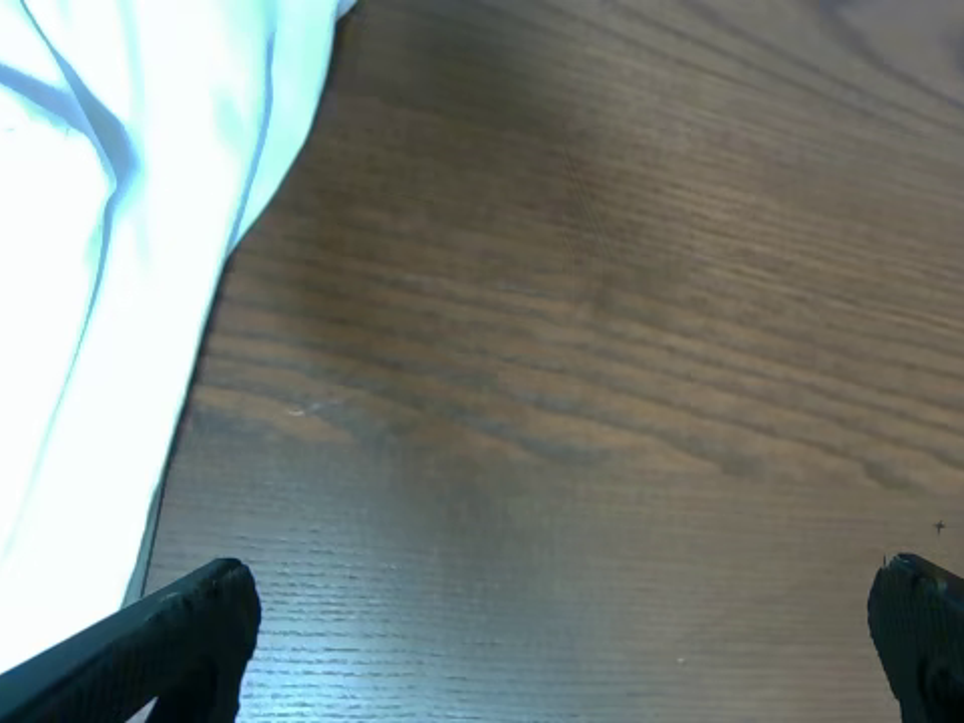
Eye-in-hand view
Question: up or down, gripper frame, gripper line to the cloth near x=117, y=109, how far
Answer: In the wrist camera image, the vertical offset of the cloth from the gripper's pointing line is 5.3 cm up.

Question: Is the cloth left or right of the robot hand?
Answer: The side of the gripper that the cloth is on is the left.

Question: remaining gripper advance to the cloth?
Answer: In the gripper's forward direction, the gap from the tips to the cloth measures 15.6 cm.

